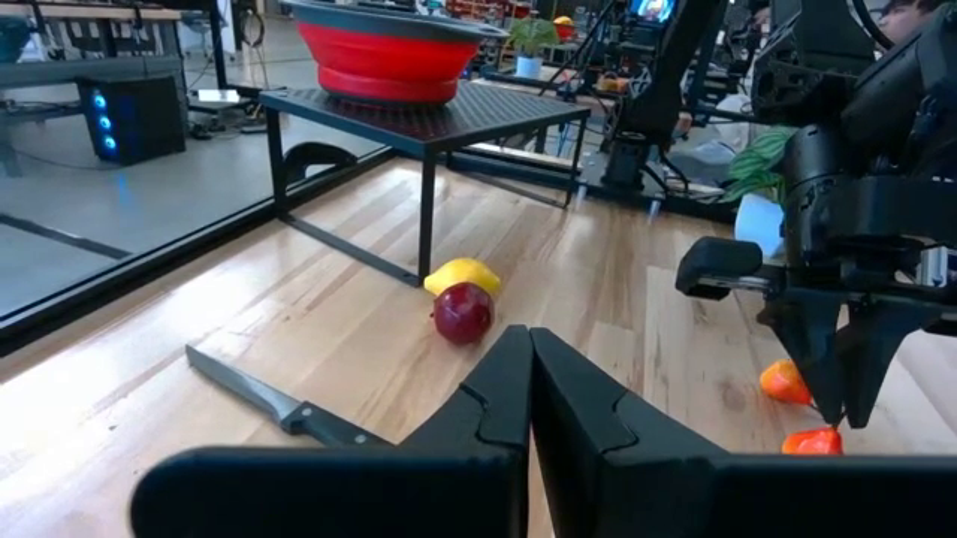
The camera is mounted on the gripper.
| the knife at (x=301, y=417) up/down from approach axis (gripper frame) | down 12 cm |
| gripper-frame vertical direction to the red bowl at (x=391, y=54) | up |
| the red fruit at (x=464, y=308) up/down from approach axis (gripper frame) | down 10 cm |
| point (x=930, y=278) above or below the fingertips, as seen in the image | above |
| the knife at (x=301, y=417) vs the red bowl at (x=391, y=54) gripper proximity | the knife |
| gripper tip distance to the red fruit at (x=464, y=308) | 26 cm |
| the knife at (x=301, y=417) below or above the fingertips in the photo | below |
